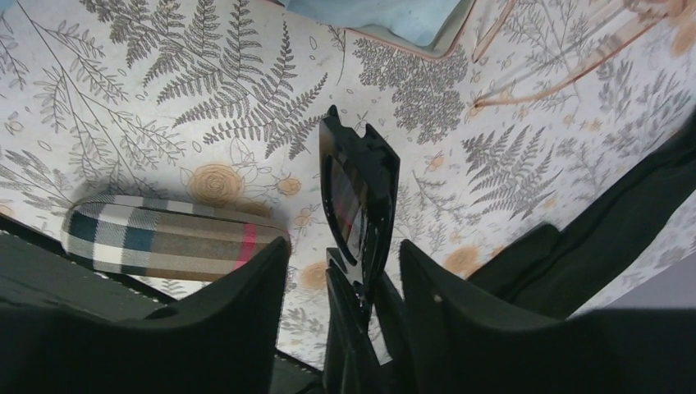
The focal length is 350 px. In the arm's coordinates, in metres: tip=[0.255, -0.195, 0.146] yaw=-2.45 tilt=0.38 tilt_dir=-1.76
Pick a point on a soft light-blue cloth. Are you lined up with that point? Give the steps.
Soft light-blue cloth: pixel (414, 18)
Spot straight below the gripper: (290, 115)
Offset right in the image ≈ 0.088 m
Offset up in the image ≈ 0.062 m
Image right, in the arm's axes = (cos(yaw), sin(yaw)) = (cos(-2.45), sin(-2.45)) = (-0.770, -0.638)
Image up, in the arm's axes = (-sin(yaw), cos(yaw)) = (0.638, -0.770)
Move = offset right × image right + offset up × image up = 0.088 × (-0.770, -0.638) + 0.062 × (0.638, -0.770) = (-0.028, -0.104) m
Target = tip + move = (0.255, -0.195) + (-0.028, -0.104) = (0.227, -0.299) m
Length of the move = √((-0.028)² + (-0.104)²) = 0.108 m
Lined up (within 0.02 m)? 0.108 ≥ 0.02, so no
